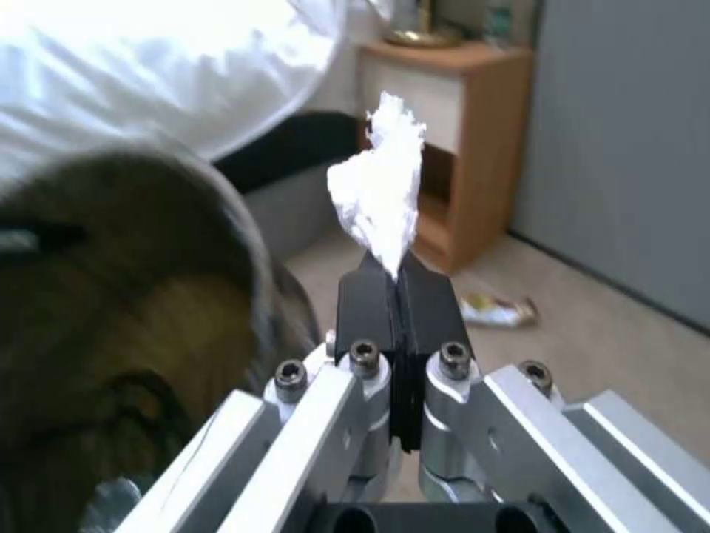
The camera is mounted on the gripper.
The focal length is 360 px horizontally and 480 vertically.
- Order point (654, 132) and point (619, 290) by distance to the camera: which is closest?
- Point (654, 132)
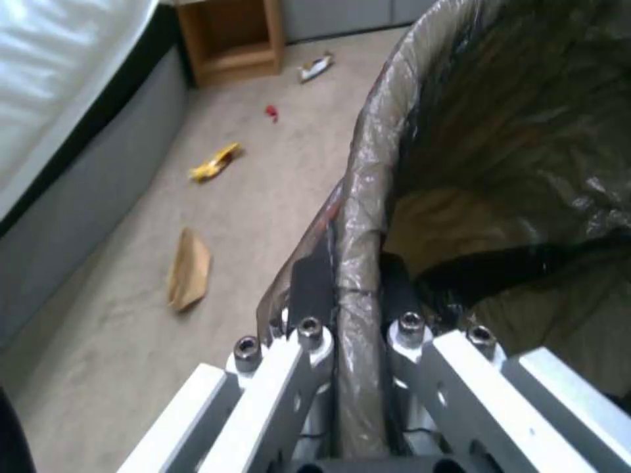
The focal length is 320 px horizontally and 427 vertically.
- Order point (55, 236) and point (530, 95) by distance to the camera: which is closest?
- Point (530, 95)
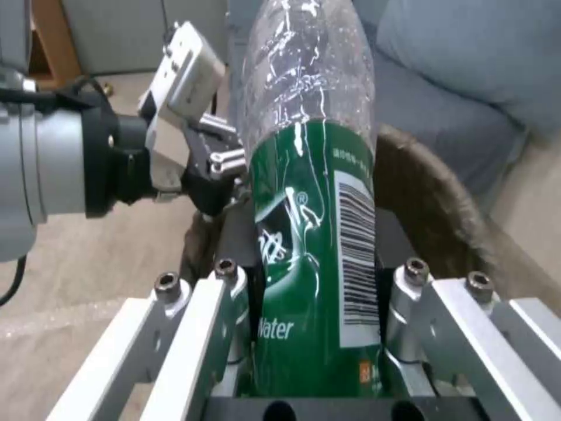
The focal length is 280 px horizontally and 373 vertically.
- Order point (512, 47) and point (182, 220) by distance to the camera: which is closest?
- Point (512, 47)
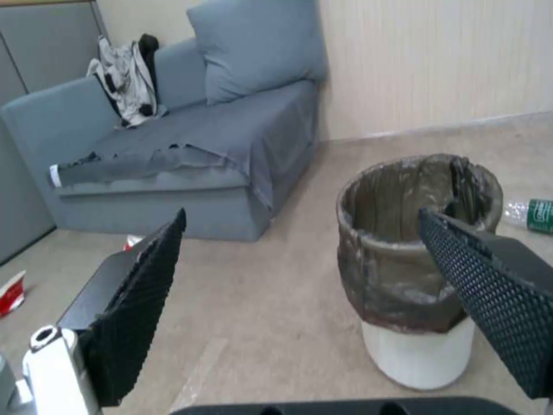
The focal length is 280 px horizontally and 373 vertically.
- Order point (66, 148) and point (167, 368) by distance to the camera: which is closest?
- Point (167, 368)
